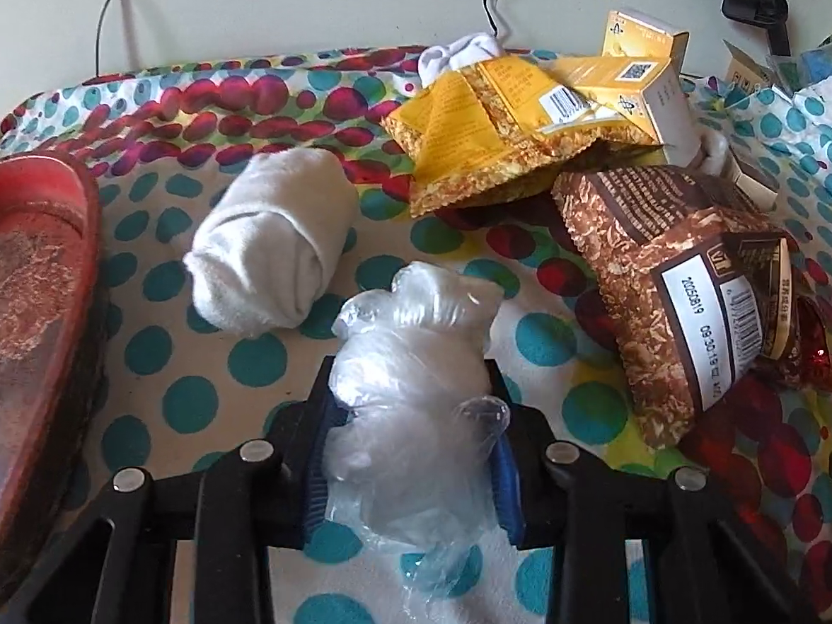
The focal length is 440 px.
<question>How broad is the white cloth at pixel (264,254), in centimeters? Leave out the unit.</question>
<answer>5.1</answer>
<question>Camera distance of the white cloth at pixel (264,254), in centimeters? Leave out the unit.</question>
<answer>14.0</answer>
